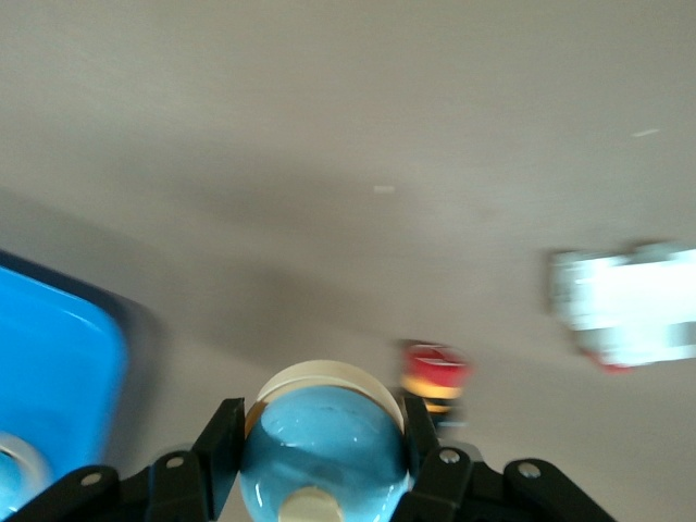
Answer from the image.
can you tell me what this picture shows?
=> a blurry view of a pale surface with black gripper fingers around a rounded light blue and cream object, a bright blue tray-like thing on the left, a small red, yellow and black item, and a whitish blurred object on the right.
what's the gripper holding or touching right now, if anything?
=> it looks like it has a shiny, rounded light blue object with a cream rim between its black fingers.
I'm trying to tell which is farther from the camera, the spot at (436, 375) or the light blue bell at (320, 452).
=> The spot at (436, 375)
